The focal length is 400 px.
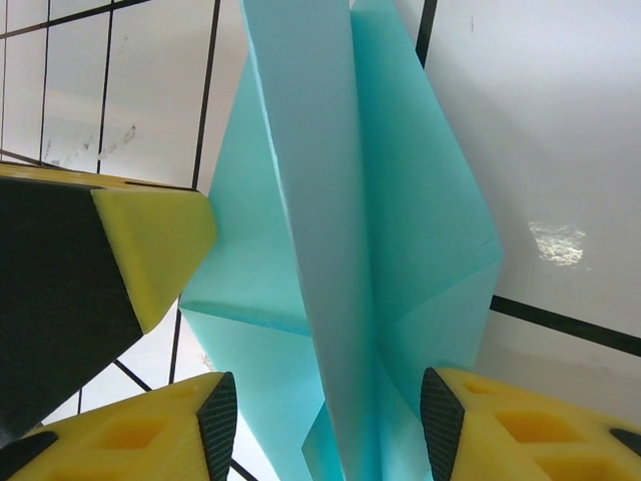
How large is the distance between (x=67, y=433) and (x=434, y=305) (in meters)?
0.09

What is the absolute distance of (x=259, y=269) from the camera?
0.12 metres

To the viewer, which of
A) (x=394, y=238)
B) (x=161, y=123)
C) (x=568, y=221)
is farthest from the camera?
(x=161, y=123)

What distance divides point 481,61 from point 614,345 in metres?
0.08

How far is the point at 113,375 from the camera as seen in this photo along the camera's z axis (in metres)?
0.23

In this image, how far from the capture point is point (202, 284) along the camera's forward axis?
13.8 cm

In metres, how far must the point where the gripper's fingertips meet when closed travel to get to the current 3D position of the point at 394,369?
0.03

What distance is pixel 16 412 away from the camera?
0.265 feet

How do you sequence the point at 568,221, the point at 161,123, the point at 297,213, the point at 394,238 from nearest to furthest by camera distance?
the point at 297,213 < the point at 568,221 < the point at 394,238 < the point at 161,123

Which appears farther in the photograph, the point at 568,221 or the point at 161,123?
the point at 161,123

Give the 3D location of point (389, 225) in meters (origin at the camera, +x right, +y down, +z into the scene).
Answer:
(0.020, -0.005, 0.113)

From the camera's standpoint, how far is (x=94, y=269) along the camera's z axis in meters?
0.08

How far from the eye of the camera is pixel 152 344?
0.20m

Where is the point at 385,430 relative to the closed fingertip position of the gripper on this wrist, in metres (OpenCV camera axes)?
(0.017, 0.019, 0.021)

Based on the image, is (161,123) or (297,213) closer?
(297,213)

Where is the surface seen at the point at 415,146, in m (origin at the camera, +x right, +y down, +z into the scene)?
(0.026, -0.027, 0.108)

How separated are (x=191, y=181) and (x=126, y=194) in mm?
98

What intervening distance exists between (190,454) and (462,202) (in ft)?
0.27

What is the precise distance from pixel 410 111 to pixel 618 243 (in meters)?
0.06

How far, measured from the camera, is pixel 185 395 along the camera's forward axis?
0.08m

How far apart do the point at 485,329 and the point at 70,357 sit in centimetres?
9.9

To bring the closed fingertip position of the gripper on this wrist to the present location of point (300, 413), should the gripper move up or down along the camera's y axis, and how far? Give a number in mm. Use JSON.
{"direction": "down", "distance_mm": 23}

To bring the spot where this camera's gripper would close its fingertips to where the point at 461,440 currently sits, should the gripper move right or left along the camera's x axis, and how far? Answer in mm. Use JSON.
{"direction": "right", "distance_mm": 22}

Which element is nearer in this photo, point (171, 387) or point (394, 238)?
point (171, 387)

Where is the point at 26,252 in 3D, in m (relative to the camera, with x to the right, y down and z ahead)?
(-0.057, 0.001, 0.076)

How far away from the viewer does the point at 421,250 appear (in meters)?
0.11

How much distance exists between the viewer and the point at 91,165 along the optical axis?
24.5 cm
